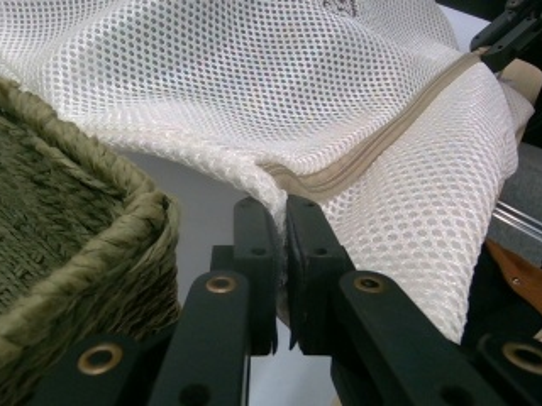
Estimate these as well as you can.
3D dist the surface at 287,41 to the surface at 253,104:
0.047 m.
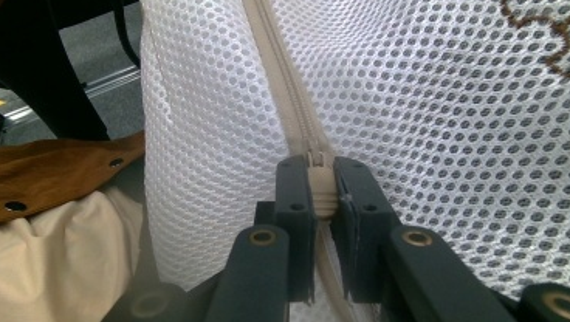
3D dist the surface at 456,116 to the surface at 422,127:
0.011 m.
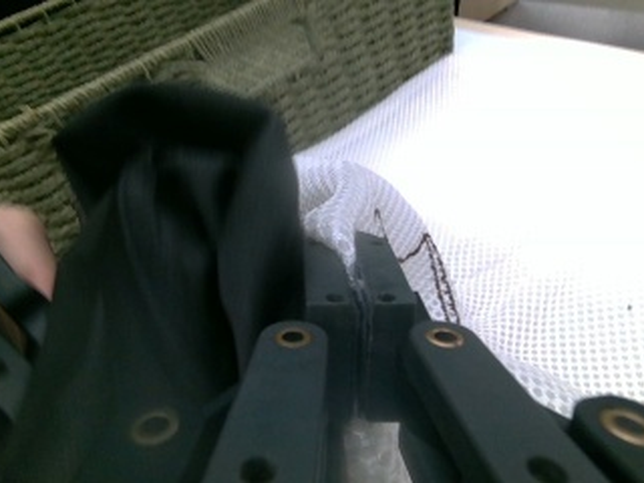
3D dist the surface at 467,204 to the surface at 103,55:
0.391 m.
